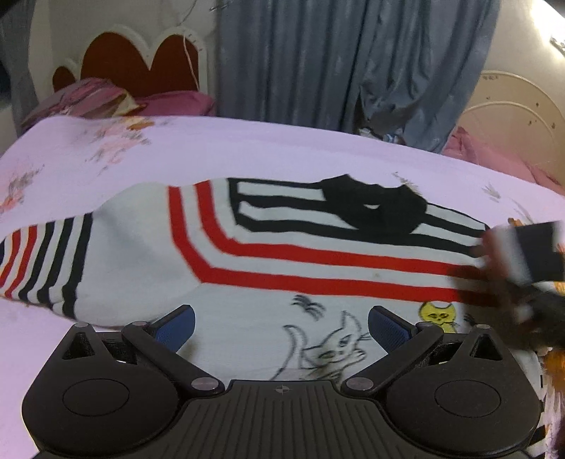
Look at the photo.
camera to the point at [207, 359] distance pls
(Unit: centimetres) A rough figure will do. Roughly 19 centimetres
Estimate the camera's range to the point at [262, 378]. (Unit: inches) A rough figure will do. Roughly 7 inches
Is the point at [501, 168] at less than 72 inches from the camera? Yes
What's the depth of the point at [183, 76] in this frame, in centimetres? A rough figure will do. Roughly 126 centimetres
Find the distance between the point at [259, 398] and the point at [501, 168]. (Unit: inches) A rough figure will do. Roughly 68 inches
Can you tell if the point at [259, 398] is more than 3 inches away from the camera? No
